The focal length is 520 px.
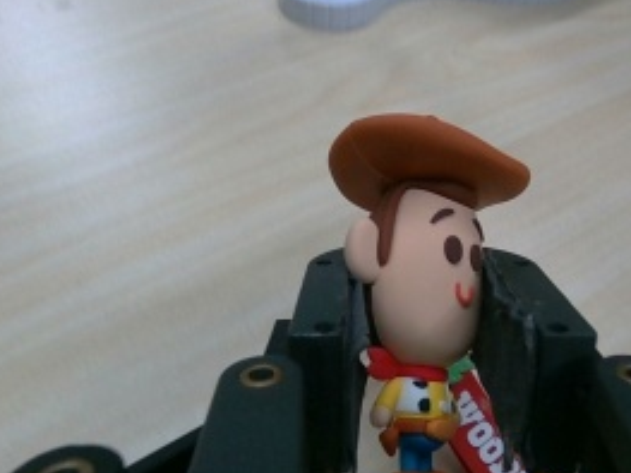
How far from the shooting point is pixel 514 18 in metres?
0.31

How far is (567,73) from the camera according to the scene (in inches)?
10.93

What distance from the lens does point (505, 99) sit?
0.26 m

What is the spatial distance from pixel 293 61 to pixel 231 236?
0.384 ft

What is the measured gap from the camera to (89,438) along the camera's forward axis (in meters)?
0.16

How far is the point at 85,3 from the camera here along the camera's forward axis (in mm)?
304

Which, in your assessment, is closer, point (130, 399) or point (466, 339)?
point (466, 339)

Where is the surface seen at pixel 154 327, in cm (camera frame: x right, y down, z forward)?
(-5.3, 3.1, 18.2)

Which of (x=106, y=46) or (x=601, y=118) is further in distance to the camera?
(x=106, y=46)

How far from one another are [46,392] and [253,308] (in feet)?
0.22

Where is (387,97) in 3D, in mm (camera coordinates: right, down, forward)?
(37, -69, 260)

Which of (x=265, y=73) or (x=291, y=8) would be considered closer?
(x=265, y=73)

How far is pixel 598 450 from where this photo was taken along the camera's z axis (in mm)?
65

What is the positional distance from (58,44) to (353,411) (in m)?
0.27

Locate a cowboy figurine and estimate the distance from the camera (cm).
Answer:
(421,265), 9.1 cm

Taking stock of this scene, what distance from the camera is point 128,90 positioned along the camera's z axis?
0.26 meters

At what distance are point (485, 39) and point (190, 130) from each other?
0.18 metres

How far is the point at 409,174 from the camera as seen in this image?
0.315 ft
